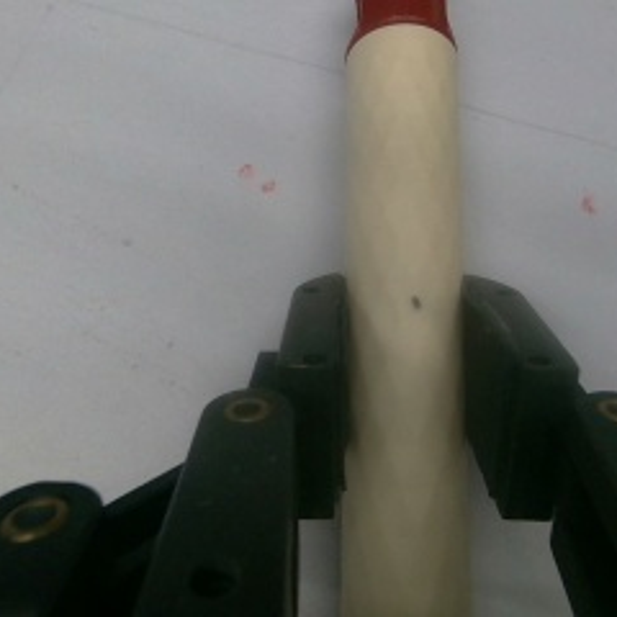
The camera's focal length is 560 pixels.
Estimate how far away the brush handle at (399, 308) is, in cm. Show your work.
Actual size ≈ 1.7 cm
Edge pixels: (350, 308), (458, 308)
Apparent size = 458 - 350 = 108 px
Distance = focal length · actual size / apparent size = 560 · 1.7 / 108 = 8.8 cm
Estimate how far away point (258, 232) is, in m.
0.121
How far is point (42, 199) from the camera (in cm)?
12.1
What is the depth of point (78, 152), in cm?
12.5
